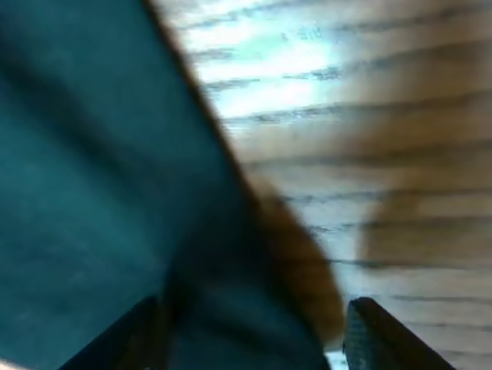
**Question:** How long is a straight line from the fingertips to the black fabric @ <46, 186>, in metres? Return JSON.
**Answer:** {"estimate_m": 0.068}

